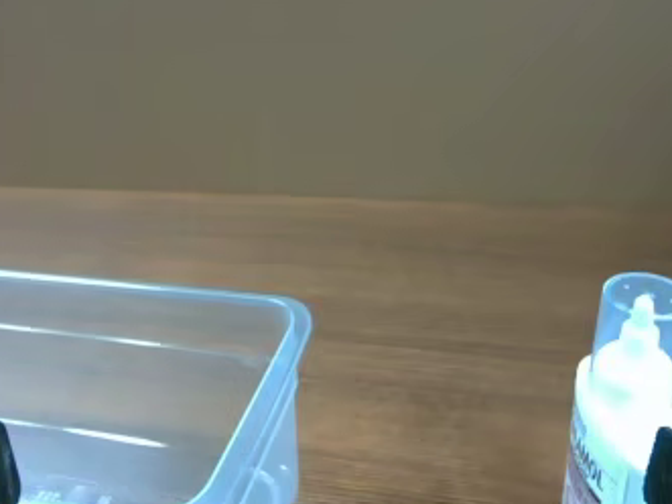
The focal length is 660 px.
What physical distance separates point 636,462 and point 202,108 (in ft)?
1.679

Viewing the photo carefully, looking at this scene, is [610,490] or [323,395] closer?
[610,490]

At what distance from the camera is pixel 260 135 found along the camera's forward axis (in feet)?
2.075

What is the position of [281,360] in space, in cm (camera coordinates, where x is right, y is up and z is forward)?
(-2.1, -4.2, 25.9)

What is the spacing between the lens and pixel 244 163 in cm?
65.1

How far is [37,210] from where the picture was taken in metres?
0.660

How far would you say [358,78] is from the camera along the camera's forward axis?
58.6 centimetres

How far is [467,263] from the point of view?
20.52 inches

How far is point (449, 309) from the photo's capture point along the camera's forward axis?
465 millimetres

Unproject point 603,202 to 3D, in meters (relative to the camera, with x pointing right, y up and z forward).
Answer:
(0.246, 0.046, 0.597)

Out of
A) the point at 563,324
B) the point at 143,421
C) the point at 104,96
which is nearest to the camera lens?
the point at 143,421

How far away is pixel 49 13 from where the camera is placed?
2.006 ft

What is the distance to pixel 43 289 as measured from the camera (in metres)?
0.326

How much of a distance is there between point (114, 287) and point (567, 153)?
0.424 m

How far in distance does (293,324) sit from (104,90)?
460 millimetres

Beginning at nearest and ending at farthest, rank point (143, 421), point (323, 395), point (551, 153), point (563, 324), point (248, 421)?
point (248, 421), point (143, 421), point (323, 395), point (563, 324), point (551, 153)

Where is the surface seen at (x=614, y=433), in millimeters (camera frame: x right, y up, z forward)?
(97, -63, 230)

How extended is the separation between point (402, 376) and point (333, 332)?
66 millimetres

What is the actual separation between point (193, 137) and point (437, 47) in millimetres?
252

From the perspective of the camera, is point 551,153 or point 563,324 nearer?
point 563,324

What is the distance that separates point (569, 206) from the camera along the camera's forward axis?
1.971 feet

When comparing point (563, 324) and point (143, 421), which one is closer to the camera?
point (143, 421)

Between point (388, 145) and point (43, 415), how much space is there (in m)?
0.370
